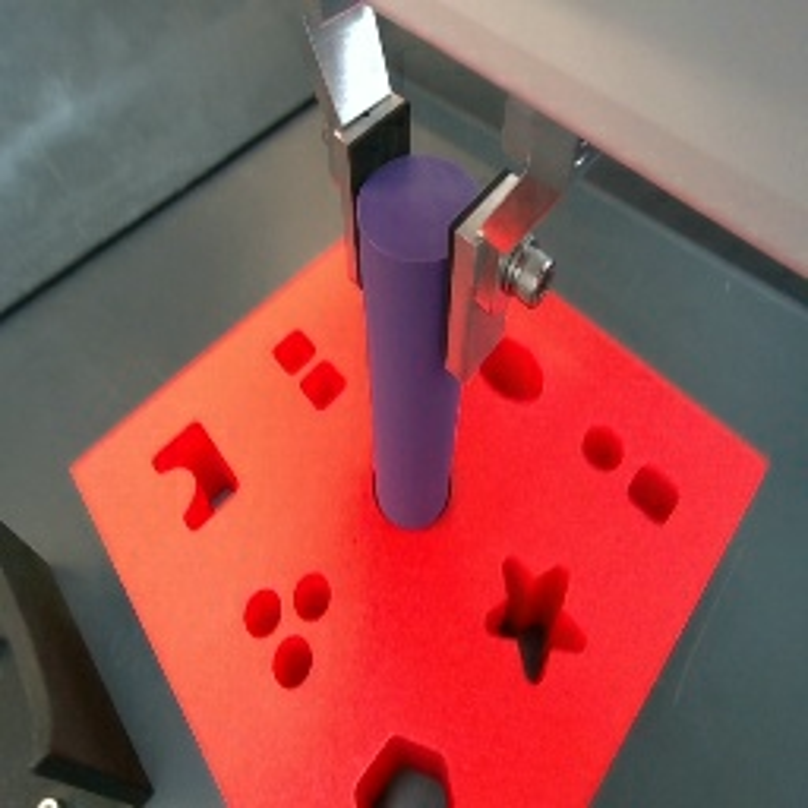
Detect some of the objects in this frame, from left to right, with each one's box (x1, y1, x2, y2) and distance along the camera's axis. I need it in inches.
1. black plastic part: [0, 524, 152, 805]; 6.9 in
2. red shape board: [73, 249, 767, 808]; 7.5 in

